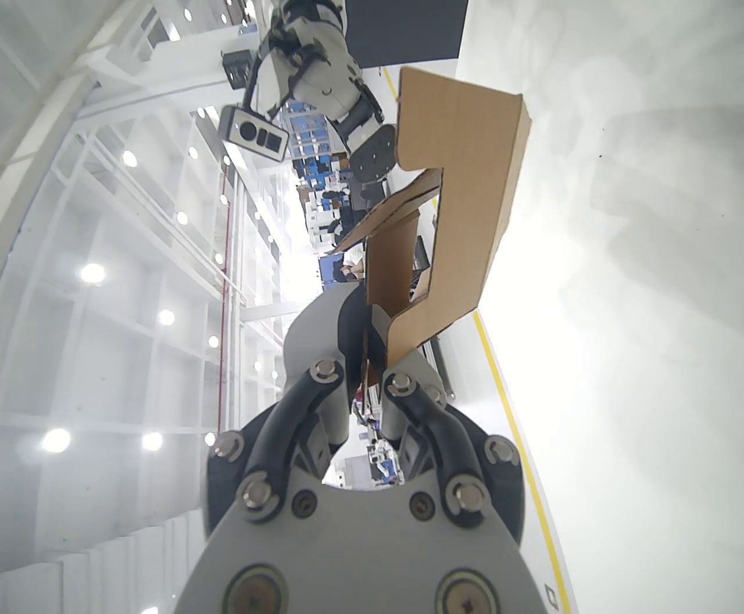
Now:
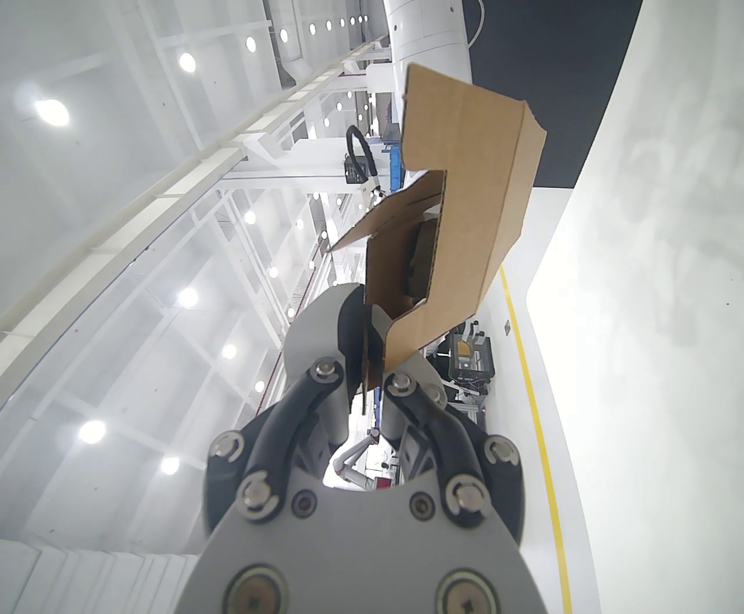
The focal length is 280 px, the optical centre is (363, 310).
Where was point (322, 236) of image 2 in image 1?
[225, 162]
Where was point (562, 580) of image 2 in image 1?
[511, 419]
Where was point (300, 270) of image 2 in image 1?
[212, 208]
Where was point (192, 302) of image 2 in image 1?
[101, 277]
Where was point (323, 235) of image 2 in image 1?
[225, 160]
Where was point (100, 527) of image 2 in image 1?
[109, 516]
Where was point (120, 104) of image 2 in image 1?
out of view
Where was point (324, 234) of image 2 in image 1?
[226, 158]
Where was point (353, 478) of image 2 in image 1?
hidden
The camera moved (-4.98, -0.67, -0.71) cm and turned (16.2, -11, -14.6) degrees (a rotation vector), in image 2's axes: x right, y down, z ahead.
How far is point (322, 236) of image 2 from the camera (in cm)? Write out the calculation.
Same point in image 1: (225, 162)
Lens distortion: small
Without the rotation = (225, 162) rotated by (-16.2, 11, 14.6) degrees = (322, 239)
Shift in y = 239 − 236 = 3 px, too small to triangulate
Depth by eye ≈ 821.1 cm
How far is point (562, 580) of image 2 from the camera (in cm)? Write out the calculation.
Same point in image 1: (511, 419)
Lens distortion: too large to triangulate
Depth by eye ≈ 134.6 cm
